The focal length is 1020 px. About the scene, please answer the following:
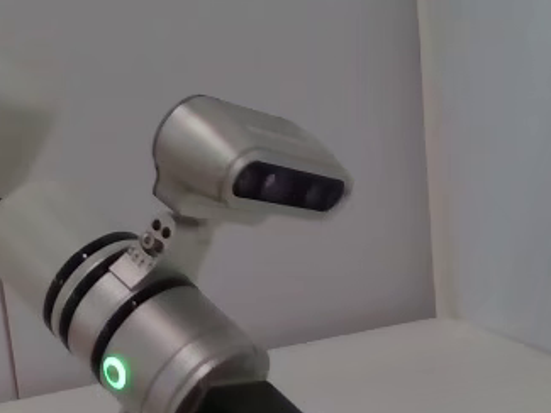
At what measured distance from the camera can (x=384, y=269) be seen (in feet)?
2.776

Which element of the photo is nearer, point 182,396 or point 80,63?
point 182,396

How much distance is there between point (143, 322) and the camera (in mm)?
408

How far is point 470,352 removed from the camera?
0.782 m

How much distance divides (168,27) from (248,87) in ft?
0.251

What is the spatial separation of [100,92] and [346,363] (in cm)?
27.3

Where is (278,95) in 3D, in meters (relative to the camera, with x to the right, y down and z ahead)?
(0.003, -0.085, 0.788)

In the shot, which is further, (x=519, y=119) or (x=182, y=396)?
(x=519, y=119)

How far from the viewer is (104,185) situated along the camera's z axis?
748 millimetres

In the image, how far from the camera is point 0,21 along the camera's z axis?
702 millimetres

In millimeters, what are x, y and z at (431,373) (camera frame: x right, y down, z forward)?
(111, 120, 746)

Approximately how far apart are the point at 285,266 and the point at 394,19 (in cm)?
21.2

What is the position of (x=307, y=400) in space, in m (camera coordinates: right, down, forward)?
(0.022, 0.133, 0.705)

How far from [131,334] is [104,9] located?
0.379 m

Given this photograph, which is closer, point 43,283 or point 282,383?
point 43,283

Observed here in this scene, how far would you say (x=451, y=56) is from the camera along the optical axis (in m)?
0.798

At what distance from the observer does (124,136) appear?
0.748m

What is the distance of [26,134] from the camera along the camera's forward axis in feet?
1.478

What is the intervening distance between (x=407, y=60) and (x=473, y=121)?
7.6 centimetres

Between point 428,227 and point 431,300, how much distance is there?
0.063 meters

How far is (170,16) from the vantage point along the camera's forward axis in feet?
2.447
